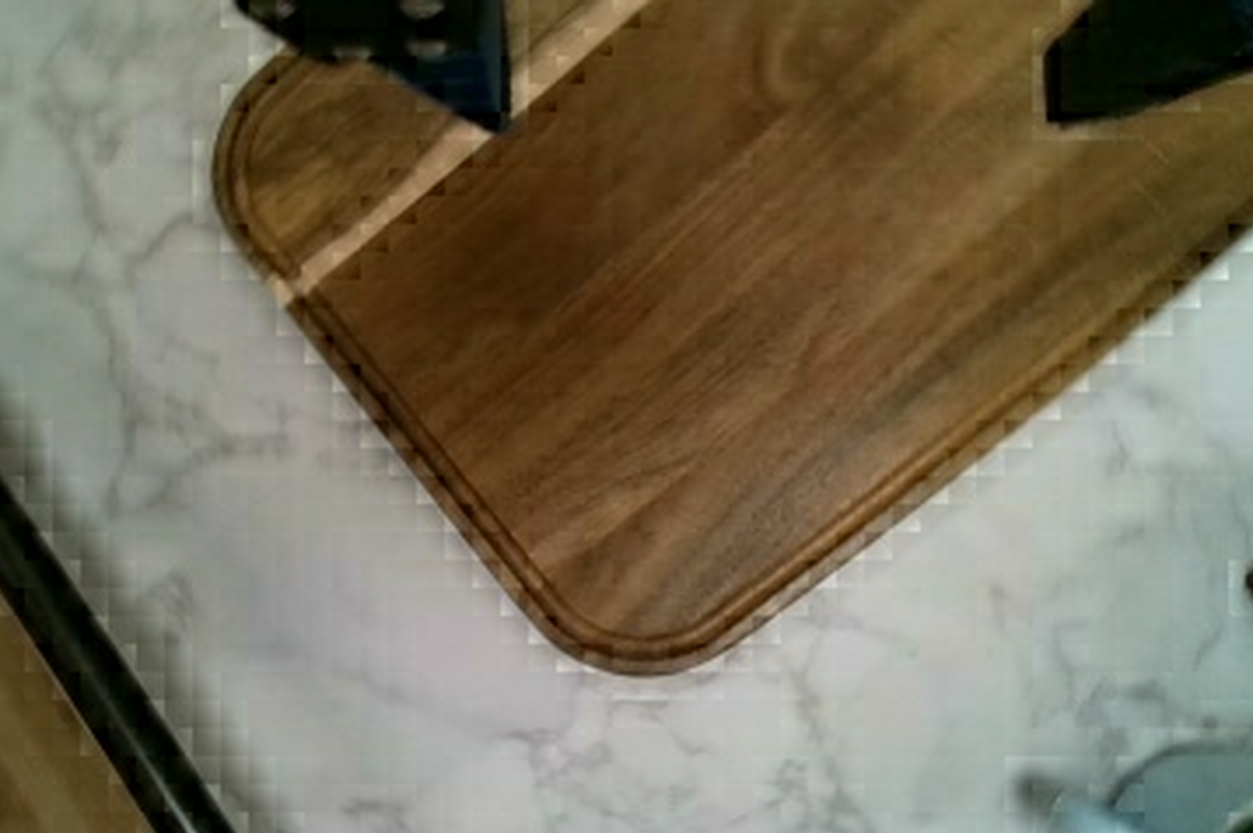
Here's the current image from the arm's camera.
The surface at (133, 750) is 9.1 cm above the counter.
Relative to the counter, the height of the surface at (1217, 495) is 0.0 cm.
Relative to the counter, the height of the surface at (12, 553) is 8.9 cm.
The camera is 44.3 cm above the counter.
